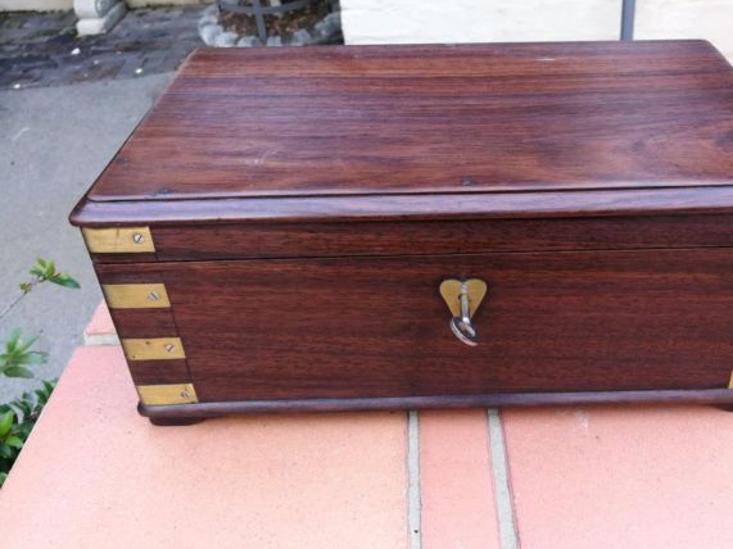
[request] depth of the mahogany polished box seen at (456, 234)
Use cm. Round it.
[reply] Approximately 64 cm.
[request] Depth to the box foot seen at (175, 421), please. Use cm. Round it.
[reply] 71 cm, roughly.
[request] Quick one: depth of the box lid, in cm? Round it.
[reply] It's 70 cm away.
